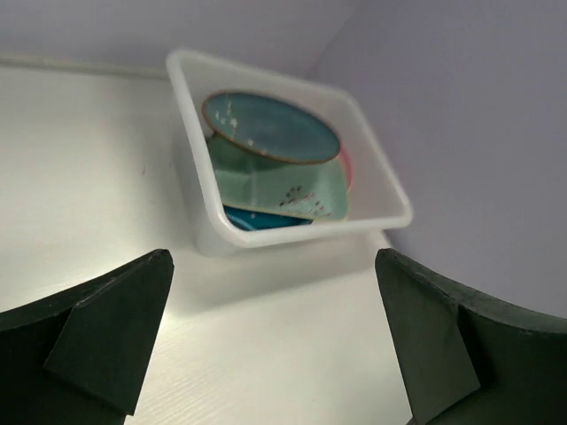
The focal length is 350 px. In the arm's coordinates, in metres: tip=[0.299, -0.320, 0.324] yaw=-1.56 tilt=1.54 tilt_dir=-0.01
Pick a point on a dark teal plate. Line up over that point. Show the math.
Dark teal plate: pixel (267, 126)
Spot straight below the gripper: (123, 385)
Gap right in the picture ≈ 0.098 m
Gap up in the picture ≈ 0.366 m
Picture right, in the arm's axes = (cos(yaw), sin(yaw)) = (cos(-1.56), sin(-1.56)) = (0.011, -1.000)
Picture up, in the arm's axes = (-sin(yaw), cos(yaw)) = (1.000, 0.011)
Move = gap right × picture right + gap up × picture up = 0.098 × (0.011, -1.000) + 0.366 × (1.000, 0.011) = (0.367, -0.094) m
Target = tip + move = (0.299, -0.320) + (0.367, -0.094) = (0.666, -0.414) m
Distance to move = √(0.367² + (-0.094)²) = 0.379 m
Lined up already (within 0.02 m)? 0.379 ≥ 0.02, so no
